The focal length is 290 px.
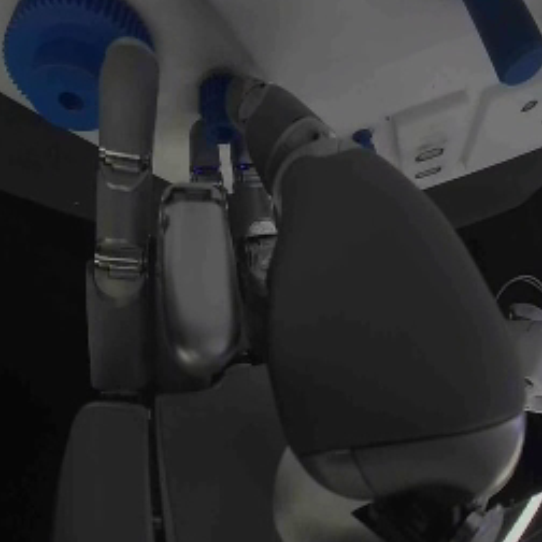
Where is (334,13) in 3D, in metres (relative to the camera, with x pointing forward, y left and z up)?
(0.077, -0.020, 0.067)

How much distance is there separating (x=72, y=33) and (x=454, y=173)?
1.067ft

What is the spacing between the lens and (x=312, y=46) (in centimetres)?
9.1

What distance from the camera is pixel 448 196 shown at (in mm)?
343

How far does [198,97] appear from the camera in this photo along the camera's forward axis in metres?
0.128

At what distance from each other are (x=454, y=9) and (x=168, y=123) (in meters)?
0.141

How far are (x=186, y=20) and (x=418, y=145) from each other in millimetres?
166

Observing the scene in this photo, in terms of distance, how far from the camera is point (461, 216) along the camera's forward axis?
0.470 meters

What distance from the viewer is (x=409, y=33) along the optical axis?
0.083m

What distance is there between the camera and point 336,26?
82 mm

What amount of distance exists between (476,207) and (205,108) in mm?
512

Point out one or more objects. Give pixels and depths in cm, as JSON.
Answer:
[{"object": "blue gear", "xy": [61, 44], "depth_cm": 6.8}]

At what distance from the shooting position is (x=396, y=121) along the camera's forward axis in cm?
15.6

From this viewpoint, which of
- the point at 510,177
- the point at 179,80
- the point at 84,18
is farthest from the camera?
the point at 510,177

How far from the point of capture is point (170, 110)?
131 millimetres

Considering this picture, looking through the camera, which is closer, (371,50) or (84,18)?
(84,18)

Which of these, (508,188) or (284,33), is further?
(508,188)

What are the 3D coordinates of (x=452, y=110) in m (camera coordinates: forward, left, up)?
(0.142, -0.112, 0.075)
